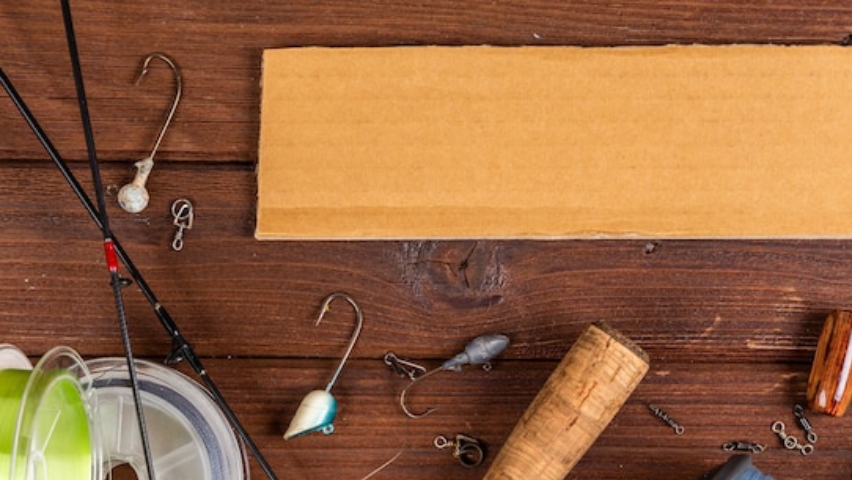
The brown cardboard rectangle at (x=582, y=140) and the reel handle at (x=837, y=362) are 11.3 cm apart.
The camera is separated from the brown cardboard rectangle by 51.9 cm.
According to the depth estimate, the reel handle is 50.6 cm from the camera.
